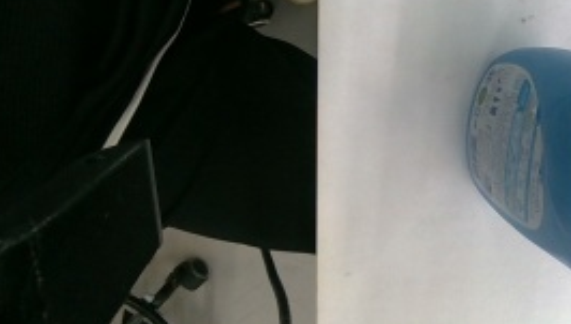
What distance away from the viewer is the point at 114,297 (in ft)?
0.278

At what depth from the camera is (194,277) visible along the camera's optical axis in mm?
1031

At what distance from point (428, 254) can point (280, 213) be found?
0.517 ft

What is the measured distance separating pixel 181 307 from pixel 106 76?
83.9 centimetres

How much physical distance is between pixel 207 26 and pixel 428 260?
26.0 cm

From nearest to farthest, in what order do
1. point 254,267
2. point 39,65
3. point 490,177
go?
point 490,177, point 39,65, point 254,267

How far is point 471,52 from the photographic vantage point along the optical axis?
0.261 meters

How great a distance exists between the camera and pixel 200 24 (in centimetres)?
39.8

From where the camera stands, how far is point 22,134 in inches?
12.16

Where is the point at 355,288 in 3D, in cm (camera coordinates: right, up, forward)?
(4.5, -8.0, 30.0)

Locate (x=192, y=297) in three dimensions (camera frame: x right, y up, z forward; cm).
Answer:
(-19.9, -29.3, 106.8)

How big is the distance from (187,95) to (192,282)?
725 mm

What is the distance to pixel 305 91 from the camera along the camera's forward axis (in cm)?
42.2

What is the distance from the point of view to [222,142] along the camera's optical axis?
401 millimetres

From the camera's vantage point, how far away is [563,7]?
24.8 cm

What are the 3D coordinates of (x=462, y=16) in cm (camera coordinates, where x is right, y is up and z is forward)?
(10.4, 8.5, 25.8)

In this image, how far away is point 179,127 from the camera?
1.290 feet

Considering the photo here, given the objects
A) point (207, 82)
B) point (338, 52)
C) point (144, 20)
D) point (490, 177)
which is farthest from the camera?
point (207, 82)

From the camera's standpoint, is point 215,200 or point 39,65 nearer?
point 39,65

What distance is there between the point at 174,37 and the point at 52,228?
1.100 feet

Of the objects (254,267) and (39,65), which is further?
(254,267)

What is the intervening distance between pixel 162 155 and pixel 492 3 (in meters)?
0.273

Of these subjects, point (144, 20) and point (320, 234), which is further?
point (144, 20)
